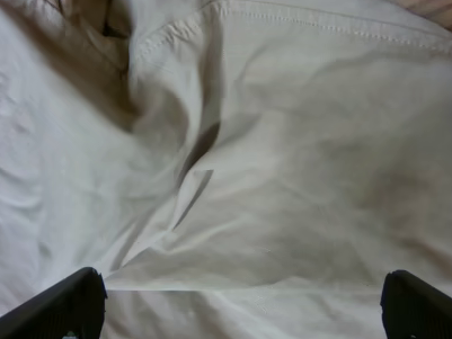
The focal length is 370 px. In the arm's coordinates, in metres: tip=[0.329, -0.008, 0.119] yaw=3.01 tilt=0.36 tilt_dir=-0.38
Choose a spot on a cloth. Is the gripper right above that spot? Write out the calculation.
Cloth: pixel (259, 150)
Going straight down, the gripper lands at: (308, 168)
Error right in the picture ≈ -0.023 m
Error up in the picture ≈ 0.007 m
Picture right, in the arm's axes = (cos(yaw), sin(yaw)) = (cos(3.01), sin(3.01)) = (-0.991, 0.131)
Picture up, in the arm's axes = (-sin(yaw), cos(yaw)) = (-0.131, -0.991)
Move = error right × picture right + error up × picture up = -0.023 × (-0.991, 0.131) + 0.007 × (-0.131, -0.991) = (0.022, -0.010) m
New position = tip + move = (0.329, -0.008) + (0.022, -0.010) = (0.351, -0.018) m
Distance to move = √(0.022² + (-0.010)²) = 0.024 m
Lined up (within 0.02 m)? 0.024 ≥ 0.02, so no
